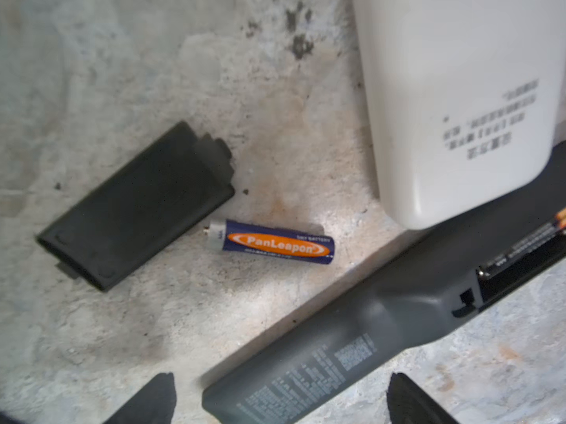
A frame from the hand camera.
How long is the black cover in actual size?
Roughly 5.8 cm.

Is it the black cover or the black remote control that's farther from the camera?
That's the black remote control.

